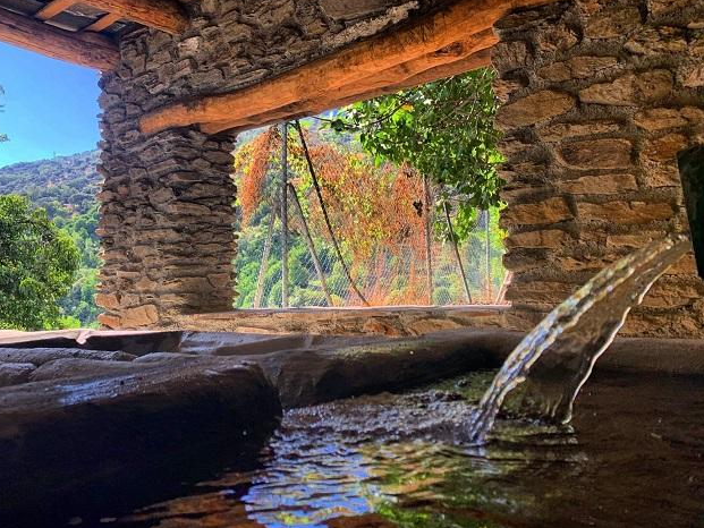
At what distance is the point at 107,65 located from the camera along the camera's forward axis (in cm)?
488

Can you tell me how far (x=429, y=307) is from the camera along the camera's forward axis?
11.4ft

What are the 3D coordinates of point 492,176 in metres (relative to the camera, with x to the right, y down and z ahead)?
(1.06, -0.66, 4.57)

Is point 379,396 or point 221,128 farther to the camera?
point 221,128

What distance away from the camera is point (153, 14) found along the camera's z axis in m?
4.12

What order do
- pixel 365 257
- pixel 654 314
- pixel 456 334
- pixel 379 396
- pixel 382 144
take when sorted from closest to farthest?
pixel 379 396 < pixel 456 334 < pixel 654 314 < pixel 382 144 < pixel 365 257

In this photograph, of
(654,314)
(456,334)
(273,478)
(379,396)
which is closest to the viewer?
(273,478)

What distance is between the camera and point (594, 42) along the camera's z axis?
8.18ft

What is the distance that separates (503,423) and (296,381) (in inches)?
19.4

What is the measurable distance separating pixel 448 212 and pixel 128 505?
4.73 metres

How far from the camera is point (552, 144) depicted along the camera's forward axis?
2.60 metres

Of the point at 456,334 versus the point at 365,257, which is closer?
the point at 456,334

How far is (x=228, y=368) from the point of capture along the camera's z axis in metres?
1.21

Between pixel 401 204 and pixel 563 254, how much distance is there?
14.2 feet

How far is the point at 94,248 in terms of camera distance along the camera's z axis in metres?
13.9

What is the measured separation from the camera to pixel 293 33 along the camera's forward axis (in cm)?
375

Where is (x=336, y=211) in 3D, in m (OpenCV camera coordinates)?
(-0.20, -0.66, 7.57)

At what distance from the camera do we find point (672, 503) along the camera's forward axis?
79 cm

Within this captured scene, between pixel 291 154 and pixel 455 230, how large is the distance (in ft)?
7.64

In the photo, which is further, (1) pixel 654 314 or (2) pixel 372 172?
(2) pixel 372 172

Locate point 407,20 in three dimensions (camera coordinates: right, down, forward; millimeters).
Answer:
(288, -1261, 3140)

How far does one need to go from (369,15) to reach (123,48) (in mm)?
2501

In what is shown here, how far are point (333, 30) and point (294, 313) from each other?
1.77 m
